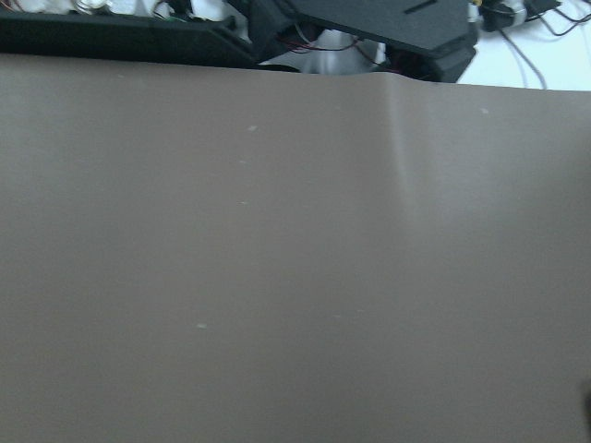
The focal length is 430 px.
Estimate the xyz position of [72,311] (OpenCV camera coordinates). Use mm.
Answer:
(-211, 83, 405)

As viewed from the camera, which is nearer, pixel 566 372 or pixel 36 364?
pixel 36 364

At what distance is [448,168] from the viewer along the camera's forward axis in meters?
0.48

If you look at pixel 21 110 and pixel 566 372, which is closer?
pixel 566 372

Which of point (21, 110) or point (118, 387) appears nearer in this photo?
point (118, 387)

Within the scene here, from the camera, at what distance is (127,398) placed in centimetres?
38.8

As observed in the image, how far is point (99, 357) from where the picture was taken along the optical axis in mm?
396

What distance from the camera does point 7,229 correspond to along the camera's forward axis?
1.383ft

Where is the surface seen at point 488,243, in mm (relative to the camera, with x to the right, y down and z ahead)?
(205, 20, 457)

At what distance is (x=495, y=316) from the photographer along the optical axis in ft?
1.43

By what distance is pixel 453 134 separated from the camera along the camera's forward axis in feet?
1.61

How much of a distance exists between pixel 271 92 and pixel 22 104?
0.27 metres

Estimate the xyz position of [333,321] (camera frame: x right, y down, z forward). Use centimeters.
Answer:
(3.7, 9.6, 42.2)

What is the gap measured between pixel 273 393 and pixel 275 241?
146 mm

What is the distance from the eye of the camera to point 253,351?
0.41 metres

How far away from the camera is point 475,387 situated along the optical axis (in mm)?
414

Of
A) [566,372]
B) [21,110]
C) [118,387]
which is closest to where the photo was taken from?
[118,387]

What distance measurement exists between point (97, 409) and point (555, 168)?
53.8cm

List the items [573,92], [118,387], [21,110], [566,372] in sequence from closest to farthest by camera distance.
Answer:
1. [118,387]
2. [566,372]
3. [21,110]
4. [573,92]

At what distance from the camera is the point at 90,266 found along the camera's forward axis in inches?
16.47

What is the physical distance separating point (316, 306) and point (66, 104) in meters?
0.34

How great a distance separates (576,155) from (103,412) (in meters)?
0.57

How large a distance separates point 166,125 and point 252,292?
0.669 ft
